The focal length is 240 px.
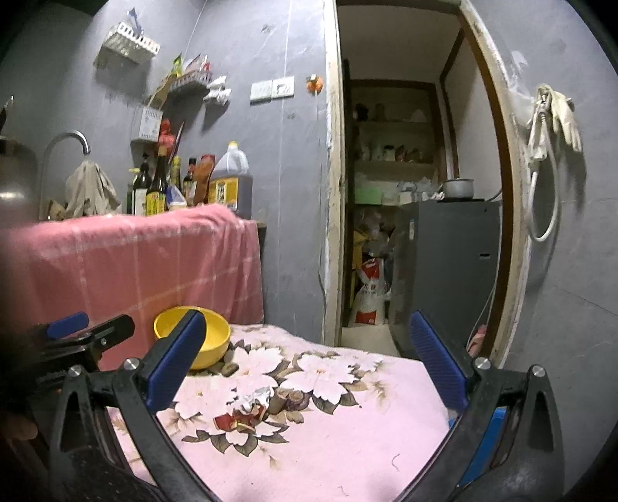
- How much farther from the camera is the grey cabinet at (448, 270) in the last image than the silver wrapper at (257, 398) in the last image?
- Roughly 71.3 cm.
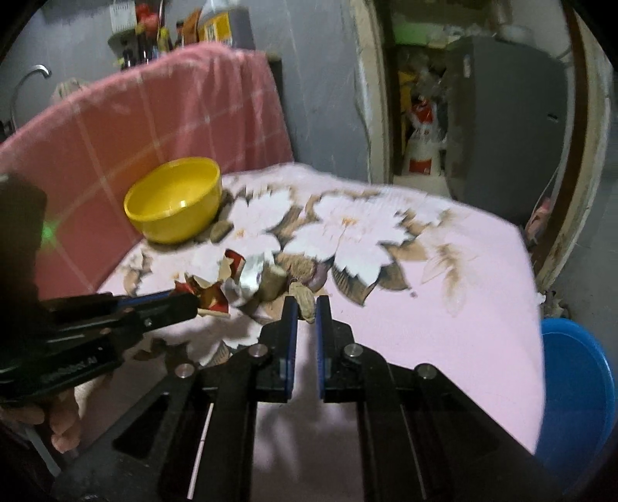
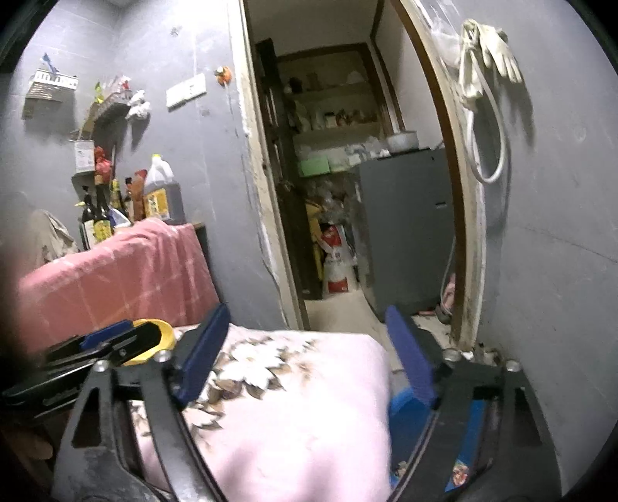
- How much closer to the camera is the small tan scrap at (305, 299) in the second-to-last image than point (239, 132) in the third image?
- 55.9 cm.
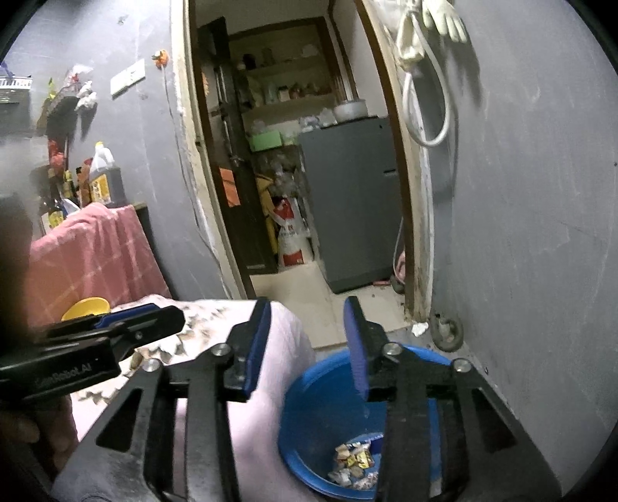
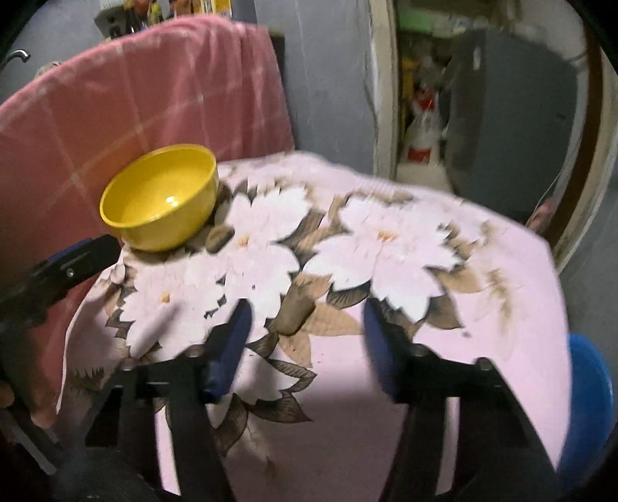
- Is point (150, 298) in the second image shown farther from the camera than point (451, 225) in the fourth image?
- No.
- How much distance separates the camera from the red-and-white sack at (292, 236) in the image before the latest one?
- Roughly 168.0 cm.
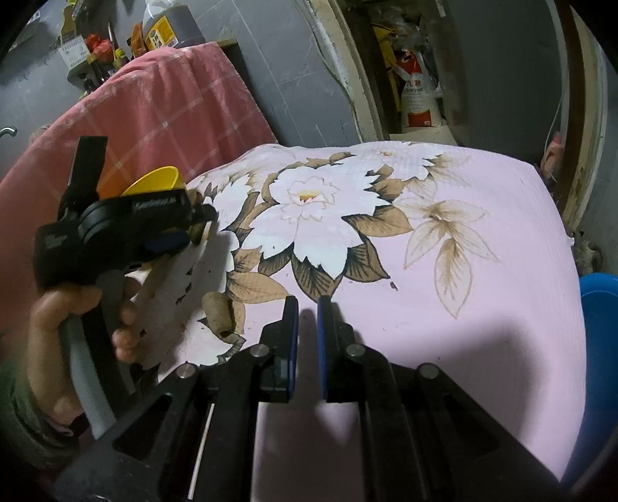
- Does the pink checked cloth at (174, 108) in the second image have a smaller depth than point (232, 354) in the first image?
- Yes.
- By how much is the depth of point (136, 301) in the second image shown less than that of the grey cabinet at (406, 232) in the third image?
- 94.4 cm.
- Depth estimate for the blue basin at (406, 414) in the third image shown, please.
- Roughly 31.4 cm.
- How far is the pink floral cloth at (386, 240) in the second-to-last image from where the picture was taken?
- Roughly 16.5 cm.
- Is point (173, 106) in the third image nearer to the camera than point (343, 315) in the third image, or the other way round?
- Point (173, 106) in the third image.
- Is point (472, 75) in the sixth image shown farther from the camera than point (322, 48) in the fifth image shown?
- Yes.
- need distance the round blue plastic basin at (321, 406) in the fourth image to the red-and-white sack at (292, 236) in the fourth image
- Roughly 138.2 cm.
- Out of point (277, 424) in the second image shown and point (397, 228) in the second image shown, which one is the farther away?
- Point (397, 228) in the second image shown.
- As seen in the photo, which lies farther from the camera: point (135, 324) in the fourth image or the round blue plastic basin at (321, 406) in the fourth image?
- The round blue plastic basin at (321, 406) in the fourth image.
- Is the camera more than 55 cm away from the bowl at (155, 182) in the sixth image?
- No.
